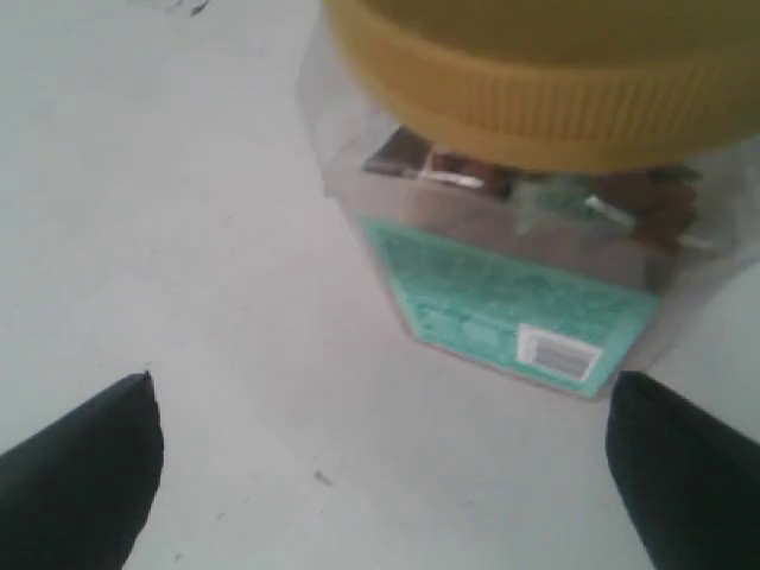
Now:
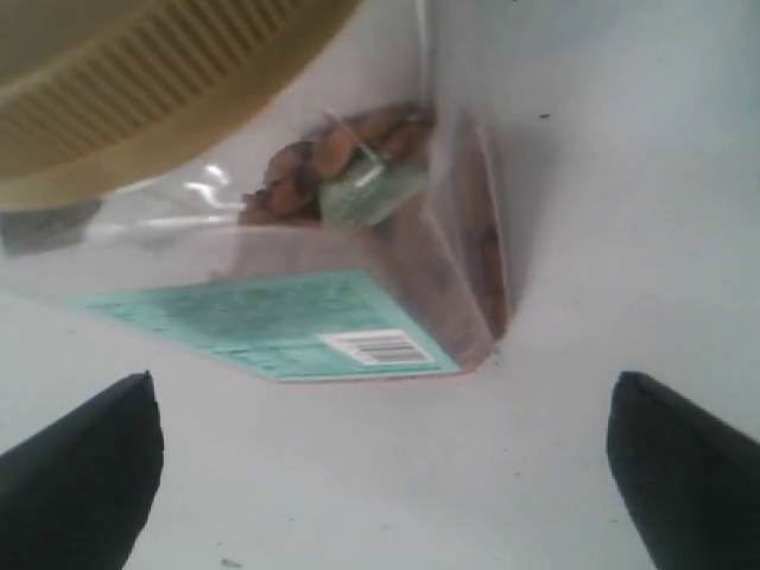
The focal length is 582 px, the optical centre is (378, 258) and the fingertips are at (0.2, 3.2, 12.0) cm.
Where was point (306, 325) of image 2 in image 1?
[527, 315]
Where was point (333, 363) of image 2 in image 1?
[491, 347]
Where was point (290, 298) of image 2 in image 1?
[553, 293]
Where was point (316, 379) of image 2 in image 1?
[453, 351]
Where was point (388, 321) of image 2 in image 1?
[606, 341]
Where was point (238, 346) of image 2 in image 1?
[439, 303]
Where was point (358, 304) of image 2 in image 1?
[602, 319]
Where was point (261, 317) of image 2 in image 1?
[501, 294]
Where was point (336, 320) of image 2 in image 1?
[560, 322]
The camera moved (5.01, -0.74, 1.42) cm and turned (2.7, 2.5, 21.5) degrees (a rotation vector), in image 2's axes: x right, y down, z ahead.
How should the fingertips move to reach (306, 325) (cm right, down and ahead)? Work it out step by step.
Same point in image 1: (527, 315)
Lens distortion: small
Corrected for the turn = (527, 315) rotated by (-2.7, -2.5, -21.5) degrees = (517, 288)
Parallax in x = 517 - 306 = 211 px
Pixels from centre = 517 - 378 = 139 px
Depth = (focal length × move right - pixels from centre × move ahead) / parallax = (582 × 5.01 - 139 × 1.42) / 211 = (2915.82 - 197.38) / 211 = 2718.44 / 211 = 12.9 cm
Right of the camera = (x - centre x) × depth / focal length = (306 - 378) × 12.9 / 582 = -1.6 cm
Down from the camera = (y - centre y) × depth / focal length = (325 - 258) × 12.9 / 582 = 1.5 cm
Offset = (right, down, depth) - fingertips = (-1.6, 1.5, 12.9) - (0.2, 3.2, 12.0) = (-1.8, -1.7, 0.9) cm
Would the fingertips close on that exact spot? maybe
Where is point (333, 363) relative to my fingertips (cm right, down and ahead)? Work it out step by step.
Same point in image 1: (491, 347)
Lens distortion: small
Corrected for the turn = (491, 347) rotated by (-2.7, -2.5, -21.5) degrees = (496, 331)
Parallax in x = 496 - 333 = 163 px
Pixels from centre = 496 - 378 = 118 px
Depth = (focal length × move right - pixels from centre × move ahead) / parallax = (582 × 5.01 - 118 × 1.42) / 163 = (2915.82 - 167.56) / 163 = 2748.26 / 163 = 16.9 cm
Right of the camera = (x - centre x) × depth / focal length = (333 - 378) × 16.9 / 582 = -1.3 cm
Down from the camera = (y - centre y) × depth / focal length = (363 - 258) × 16.9 / 582 = 3.0 cm
Offset = (right, down, depth) - fingertips = (-1.3, 3.0, 16.9) - (0.2, 3.2, 12.0) = (-1.5, -0.2, 4.9) cm
Would the fingertips close on that exact spot? no
